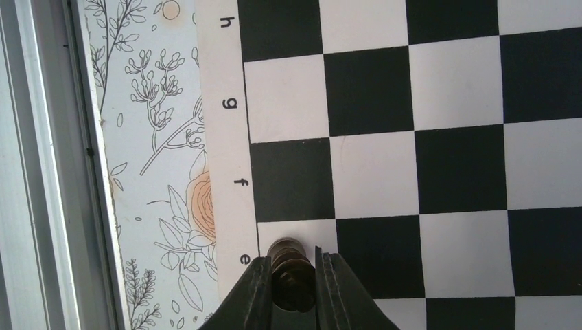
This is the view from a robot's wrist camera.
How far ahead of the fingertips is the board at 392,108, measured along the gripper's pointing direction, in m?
0.058m.
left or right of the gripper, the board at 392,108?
Right.
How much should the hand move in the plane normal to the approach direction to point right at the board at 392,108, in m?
Right by 0.041m; up by 0.039m.
